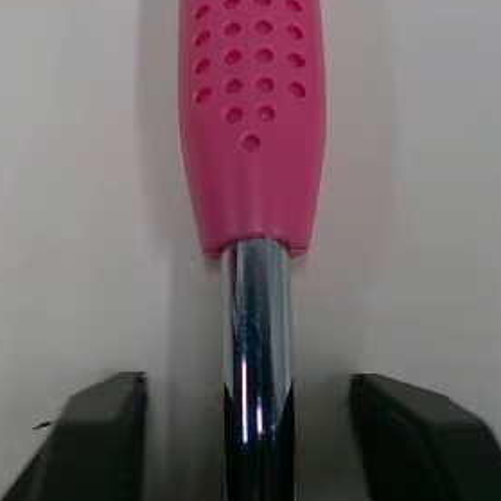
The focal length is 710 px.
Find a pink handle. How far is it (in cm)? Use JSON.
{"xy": [252, 81], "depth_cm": 9.9}
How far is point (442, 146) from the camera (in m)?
0.108
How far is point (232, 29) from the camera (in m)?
0.102
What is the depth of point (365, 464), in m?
0.091
